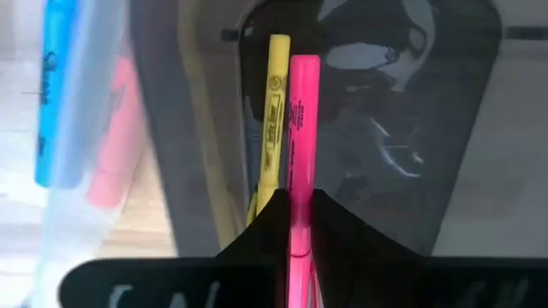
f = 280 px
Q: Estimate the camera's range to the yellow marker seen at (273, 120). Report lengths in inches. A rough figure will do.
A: 5 inches
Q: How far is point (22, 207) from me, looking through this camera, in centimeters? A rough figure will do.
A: 19 centimeters
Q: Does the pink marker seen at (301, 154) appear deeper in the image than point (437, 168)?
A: no
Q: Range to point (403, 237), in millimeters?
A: 177 millimeters
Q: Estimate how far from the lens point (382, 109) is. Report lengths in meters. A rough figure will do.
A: 0.14 meters
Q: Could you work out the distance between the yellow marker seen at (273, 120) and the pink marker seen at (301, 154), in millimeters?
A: 27 millimeters
